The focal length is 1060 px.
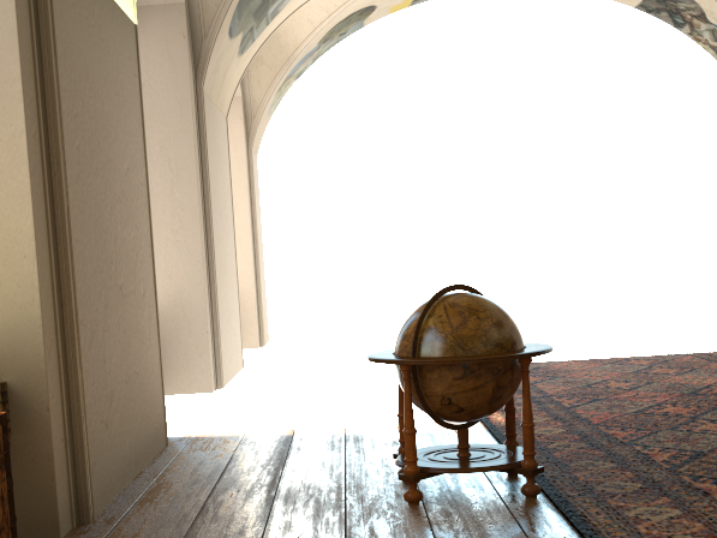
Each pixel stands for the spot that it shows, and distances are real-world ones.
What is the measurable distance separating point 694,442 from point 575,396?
3145 millimetres

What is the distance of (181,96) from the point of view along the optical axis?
14.4 m

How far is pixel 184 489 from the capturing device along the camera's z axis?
7945 millimetres

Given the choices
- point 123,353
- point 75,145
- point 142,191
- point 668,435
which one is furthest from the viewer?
point 142,191

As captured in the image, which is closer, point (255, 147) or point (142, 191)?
point (142, 191)

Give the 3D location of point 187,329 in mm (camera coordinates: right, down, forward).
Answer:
(-2332, 827, 14437)

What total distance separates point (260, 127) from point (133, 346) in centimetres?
1473

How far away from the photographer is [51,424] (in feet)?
21.5

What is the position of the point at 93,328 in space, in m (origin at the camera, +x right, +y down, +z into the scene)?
(-1.89, 0.42, 7.50)

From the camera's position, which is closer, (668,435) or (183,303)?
(668,435)

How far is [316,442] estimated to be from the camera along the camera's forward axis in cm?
980

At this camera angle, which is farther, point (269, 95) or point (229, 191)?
point (269, 95)

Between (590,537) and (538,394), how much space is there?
20.6 feet

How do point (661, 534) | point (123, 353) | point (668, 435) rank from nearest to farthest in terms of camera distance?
point (661, 534)
point (123, 353)
point (668, 435)

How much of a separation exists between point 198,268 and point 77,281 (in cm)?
727

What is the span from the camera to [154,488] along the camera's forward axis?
26.4 ft

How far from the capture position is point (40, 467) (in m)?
6.57

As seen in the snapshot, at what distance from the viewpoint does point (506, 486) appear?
7457 millimetres

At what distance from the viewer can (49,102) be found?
6.97m

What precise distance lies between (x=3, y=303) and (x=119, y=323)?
187 cm

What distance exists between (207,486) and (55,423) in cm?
167

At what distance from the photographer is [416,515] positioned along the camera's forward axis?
22.1ft

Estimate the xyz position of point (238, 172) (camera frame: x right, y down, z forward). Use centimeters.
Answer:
(-251, -200, 2230)
